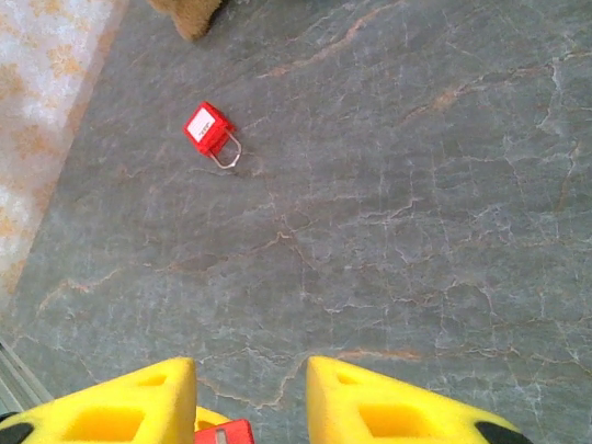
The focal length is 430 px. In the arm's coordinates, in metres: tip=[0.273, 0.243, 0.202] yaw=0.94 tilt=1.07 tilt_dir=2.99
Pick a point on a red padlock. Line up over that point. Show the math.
Red padlock: at (207, 128)
Spot straight below the gripper: (479, 397)
Error right in the picture: about -0.182 m
Error up in the picture: about 0.240 m
Picture right, in the arm's axes = (cos(yaw), sin(yaw)) = (cos(0.94), sin(0.94)) = (0.590, 0.808)
Picture up, in the arm's axes = (-sin(yaw), cos(yaw)) = (-0.808, 0.590)
Move = error right * picture right + error up * picture up = -0.182 * (0.590, 0.808) + 0.240 * (-0.808, 0.590) = (-0.301, -0.005) m
Goal = tip + move = (0.273, 0.243) + (-0.301, -0.005) = (-0.028, 0.238) m
Length of the move = sqrt((-0.301)^2 + (-0.005)^2) = 0.301 m
Lined up before the move (within 0.02 m)? 0.301 >= 0.02, so no
